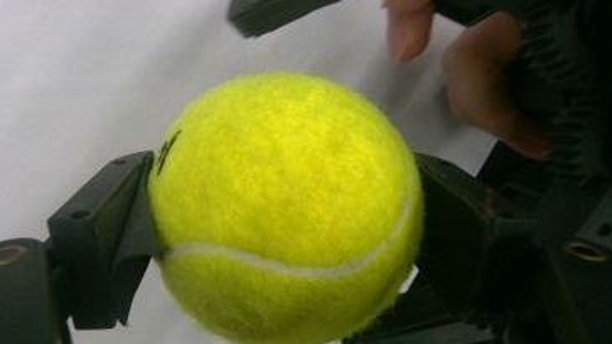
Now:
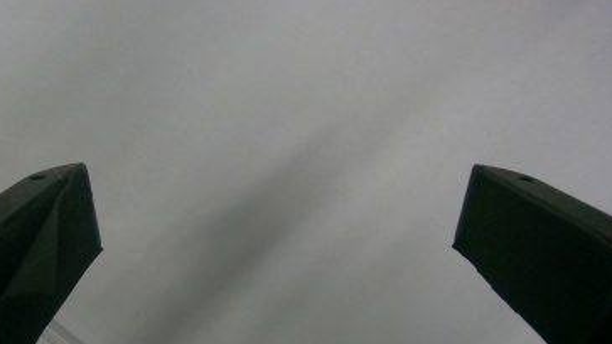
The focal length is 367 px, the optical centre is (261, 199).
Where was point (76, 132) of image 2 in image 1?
out of view
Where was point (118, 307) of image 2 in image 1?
out of view
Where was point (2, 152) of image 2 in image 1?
out of view
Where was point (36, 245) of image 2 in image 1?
on the gripper
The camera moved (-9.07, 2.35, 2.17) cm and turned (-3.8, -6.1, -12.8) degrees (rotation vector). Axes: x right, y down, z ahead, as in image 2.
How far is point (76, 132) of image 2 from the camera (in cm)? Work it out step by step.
Match in image 1: out of view, so can't triangulate
Depth: about 14.0 cm
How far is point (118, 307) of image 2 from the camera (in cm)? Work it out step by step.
Match in image 1: out of view, so can't triangulate
Depth: about 15.3 cm
